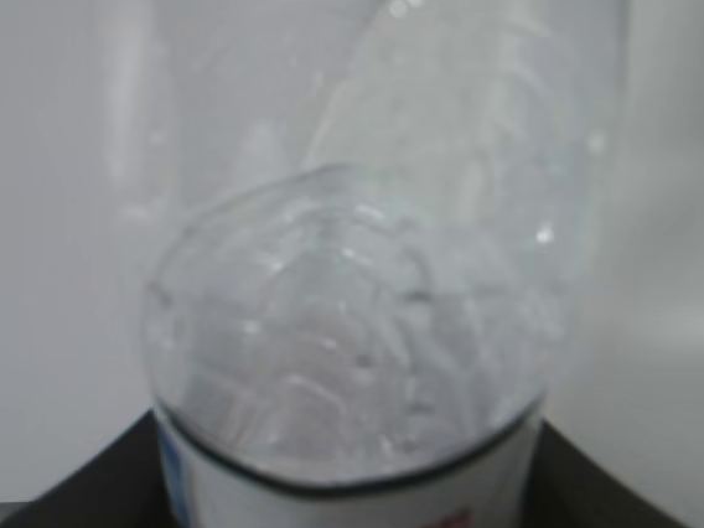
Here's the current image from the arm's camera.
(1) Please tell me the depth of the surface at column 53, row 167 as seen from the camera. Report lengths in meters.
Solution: 0.314
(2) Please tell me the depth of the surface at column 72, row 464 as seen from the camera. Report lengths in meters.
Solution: 0.318
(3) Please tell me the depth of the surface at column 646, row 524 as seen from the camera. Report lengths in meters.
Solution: 0.074
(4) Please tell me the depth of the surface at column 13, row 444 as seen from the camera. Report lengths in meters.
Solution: 0.307
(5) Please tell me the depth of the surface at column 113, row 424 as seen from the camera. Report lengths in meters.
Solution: 0.328
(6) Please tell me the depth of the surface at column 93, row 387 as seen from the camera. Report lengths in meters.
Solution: 0.323
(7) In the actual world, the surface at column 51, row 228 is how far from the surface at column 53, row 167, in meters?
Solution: 0.032
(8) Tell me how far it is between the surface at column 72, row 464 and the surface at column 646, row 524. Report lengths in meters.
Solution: 0.311
